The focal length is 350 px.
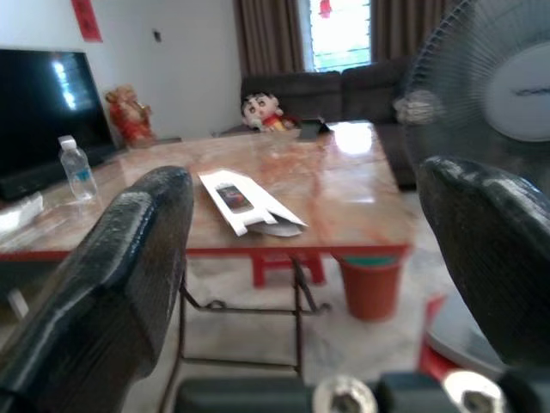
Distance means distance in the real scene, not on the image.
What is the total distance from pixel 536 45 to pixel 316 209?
330 mm

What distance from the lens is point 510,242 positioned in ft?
0.207

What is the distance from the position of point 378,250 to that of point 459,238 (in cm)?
35.8

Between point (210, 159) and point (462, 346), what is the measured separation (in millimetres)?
730

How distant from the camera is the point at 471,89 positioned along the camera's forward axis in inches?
16.01

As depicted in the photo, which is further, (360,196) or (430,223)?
(360,196)

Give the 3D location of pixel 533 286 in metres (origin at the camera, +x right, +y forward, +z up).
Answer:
(0.045, 0.060, -0.014)

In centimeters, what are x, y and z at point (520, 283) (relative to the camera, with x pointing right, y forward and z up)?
(4.5, 6.3, -1.4)

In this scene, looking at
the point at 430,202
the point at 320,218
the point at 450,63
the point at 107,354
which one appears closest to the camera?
the point at 107,354

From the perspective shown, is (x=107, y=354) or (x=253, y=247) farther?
(x=253, y=247)

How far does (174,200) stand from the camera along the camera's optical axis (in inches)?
3.17

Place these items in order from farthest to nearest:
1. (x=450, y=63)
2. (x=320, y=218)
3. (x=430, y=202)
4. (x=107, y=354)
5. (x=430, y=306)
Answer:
1. (x=430, y=306)
2. (x=320, y=218)
3. (x=450, y=63)
4. (x=430, y=202)
5. (x=107, y=354)

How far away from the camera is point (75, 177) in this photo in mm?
781

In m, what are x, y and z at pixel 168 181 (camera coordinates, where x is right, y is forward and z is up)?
(-0.024, 0.081, 0.005)

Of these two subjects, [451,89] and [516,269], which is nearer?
[516,269]

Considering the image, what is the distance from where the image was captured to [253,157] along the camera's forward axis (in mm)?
929

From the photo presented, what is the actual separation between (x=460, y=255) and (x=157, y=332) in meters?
0.069

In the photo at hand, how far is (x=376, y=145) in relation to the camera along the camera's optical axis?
0.871 m

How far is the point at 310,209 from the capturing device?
0.560m

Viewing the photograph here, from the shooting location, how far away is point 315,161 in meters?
0.816

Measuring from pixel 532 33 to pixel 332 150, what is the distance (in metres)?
0.544

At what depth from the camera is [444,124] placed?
435 mm

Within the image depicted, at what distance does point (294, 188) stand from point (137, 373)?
1.959ft
